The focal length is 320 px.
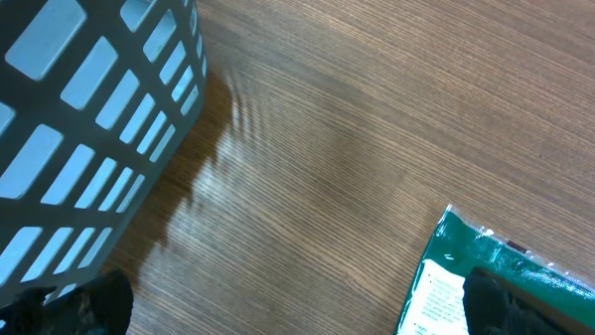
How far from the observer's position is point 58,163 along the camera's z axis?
0.398 feet

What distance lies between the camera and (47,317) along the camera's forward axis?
2.59 inches

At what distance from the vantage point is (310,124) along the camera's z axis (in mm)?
268

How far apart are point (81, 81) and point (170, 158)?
129 millimetres

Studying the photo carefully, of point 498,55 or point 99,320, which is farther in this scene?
point 498,55

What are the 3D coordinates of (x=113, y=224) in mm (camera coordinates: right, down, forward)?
(-112, 34, 195)

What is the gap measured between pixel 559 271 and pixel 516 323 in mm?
235

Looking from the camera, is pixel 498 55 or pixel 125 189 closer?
pixel 125 189

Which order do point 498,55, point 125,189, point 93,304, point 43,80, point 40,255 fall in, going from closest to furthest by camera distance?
1. point 93,304
2. point 43,80
3. point 40,255
4. point 125,189
5. point 498,55

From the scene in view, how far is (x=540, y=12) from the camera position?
30.2 cm

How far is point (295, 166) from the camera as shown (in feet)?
0.849

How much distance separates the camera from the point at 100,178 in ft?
0.506

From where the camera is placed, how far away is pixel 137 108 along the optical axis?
15.8 centimetres

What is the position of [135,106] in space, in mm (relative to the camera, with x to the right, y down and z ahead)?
(-78, -29, 155)

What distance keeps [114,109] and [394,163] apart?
0.200 m

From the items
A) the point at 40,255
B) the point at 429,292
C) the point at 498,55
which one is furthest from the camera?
the point at 498,55

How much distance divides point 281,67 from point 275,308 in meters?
0.196

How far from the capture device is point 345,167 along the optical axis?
10.21 inches

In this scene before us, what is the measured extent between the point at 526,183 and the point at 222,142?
9.88 inches

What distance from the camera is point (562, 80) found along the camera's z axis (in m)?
0.284

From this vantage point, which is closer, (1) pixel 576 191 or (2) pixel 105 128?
(2) pixel 105 128

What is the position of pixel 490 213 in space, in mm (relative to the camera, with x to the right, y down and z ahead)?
(153, 36, 252)

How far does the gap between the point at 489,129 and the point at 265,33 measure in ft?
0.692
